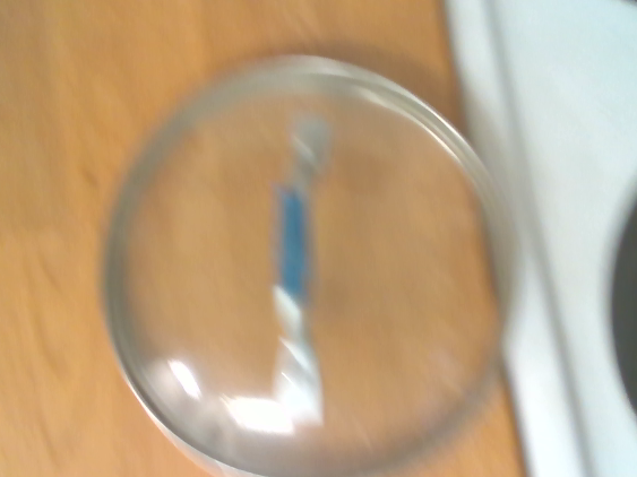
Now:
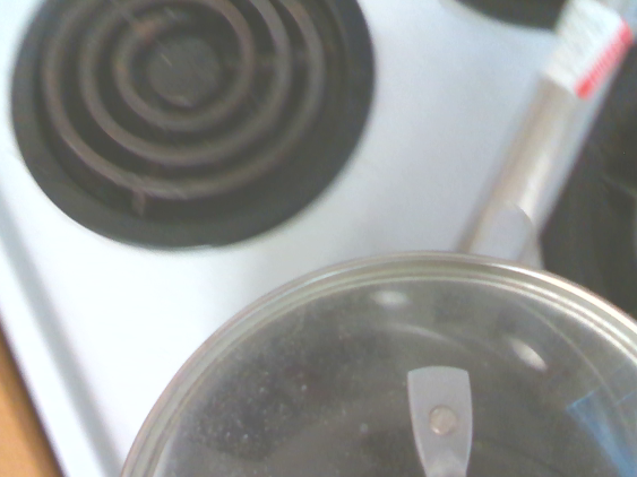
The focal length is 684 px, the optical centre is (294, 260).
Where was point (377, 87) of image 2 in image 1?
out of view
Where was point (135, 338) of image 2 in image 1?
[587, 88]
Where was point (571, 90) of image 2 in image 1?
out of view
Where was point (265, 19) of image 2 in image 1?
out of view
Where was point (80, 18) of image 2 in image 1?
out of view
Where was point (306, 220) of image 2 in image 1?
out of view
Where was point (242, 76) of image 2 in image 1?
out of view
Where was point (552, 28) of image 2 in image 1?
out of view
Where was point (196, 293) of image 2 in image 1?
out of view
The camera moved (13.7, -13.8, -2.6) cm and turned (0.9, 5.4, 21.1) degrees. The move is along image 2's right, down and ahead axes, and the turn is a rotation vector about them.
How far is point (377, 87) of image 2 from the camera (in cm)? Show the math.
In image 1: out of view, so can't triangulate
Estimated depth ~ 34.7 cm
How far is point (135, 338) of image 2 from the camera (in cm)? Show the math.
In image 1: (587, 88)
Lens distortion: small
Without the rotation = (587, 88) rotated by (-0.9, -5.4, -21.1) degrees = (438, 25)
Disparity in y = 25 - 338 = -313 px
Pixels from centre = 25 - 260 = -235 px
Depth = (focal length * move down - pixels from centre * move ahead) / disparity = (684 * (-13.8) - (-235) * (-2.6)) / (-313) = (-9439.2 - 611) / (-313) = -10050.2 / (-313) = 32.1 cm
